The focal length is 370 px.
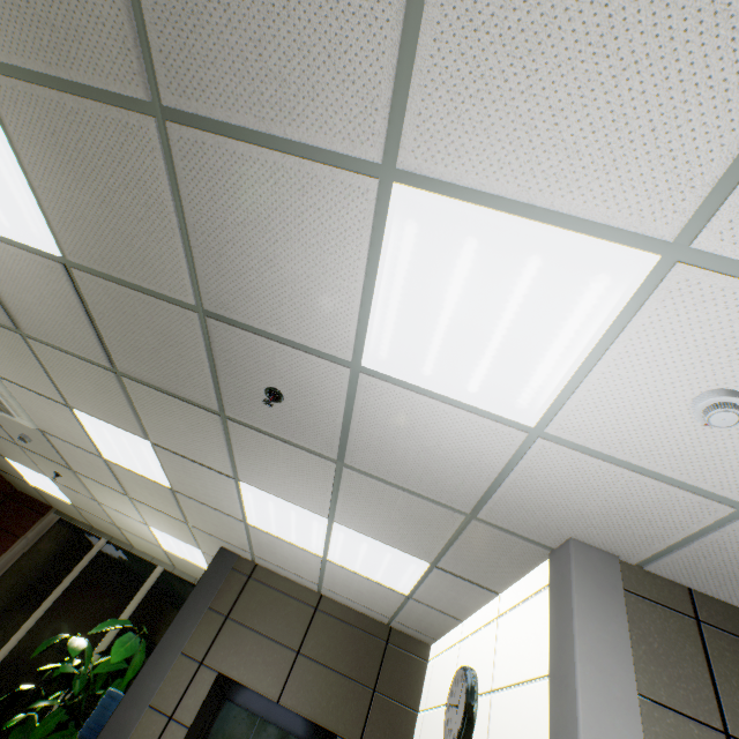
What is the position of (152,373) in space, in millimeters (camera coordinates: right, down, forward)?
(-1675, 31, 2859)

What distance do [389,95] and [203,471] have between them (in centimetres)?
364

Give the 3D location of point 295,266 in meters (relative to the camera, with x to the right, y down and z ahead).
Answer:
(-0.36, -0.49, 1.76)

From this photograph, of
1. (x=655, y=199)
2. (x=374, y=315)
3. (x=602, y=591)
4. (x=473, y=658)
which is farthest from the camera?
(x=473, y=658)

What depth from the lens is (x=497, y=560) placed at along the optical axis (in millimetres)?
2850

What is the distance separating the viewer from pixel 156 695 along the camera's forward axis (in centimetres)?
409

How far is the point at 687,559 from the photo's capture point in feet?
6.91

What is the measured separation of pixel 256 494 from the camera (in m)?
3.65

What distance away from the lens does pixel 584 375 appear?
161 cm

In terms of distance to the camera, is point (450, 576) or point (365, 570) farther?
point (365, 570)

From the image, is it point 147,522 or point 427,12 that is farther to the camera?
point 147,522

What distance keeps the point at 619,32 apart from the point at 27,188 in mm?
2782

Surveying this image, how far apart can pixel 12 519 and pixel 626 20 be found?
11.1 metres

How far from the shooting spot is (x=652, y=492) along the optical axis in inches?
74.0

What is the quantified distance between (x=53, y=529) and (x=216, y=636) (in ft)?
18.5

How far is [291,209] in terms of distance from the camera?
5.19 feet

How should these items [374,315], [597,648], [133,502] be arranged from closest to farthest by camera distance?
1. [374,315]
2. [597,648]
3. [133,502]

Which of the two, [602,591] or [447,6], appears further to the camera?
[602,591]

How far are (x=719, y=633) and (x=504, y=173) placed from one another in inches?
109

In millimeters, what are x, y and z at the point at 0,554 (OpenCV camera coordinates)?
(-7075, 3554, 7086)

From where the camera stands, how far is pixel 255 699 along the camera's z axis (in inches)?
164

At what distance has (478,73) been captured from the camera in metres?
1.09

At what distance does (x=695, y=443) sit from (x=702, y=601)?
52.3 inches
